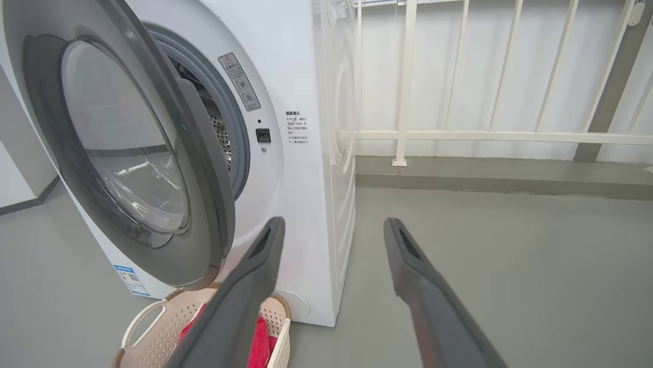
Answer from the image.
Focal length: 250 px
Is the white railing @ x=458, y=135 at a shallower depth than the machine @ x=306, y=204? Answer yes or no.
no
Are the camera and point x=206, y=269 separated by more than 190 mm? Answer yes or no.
yes
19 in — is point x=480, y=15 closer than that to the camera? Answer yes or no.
no
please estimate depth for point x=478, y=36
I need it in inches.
approximately 41 in
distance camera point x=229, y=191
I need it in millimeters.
approximately 298 mm
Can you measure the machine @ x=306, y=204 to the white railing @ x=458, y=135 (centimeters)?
approximately 110 cm
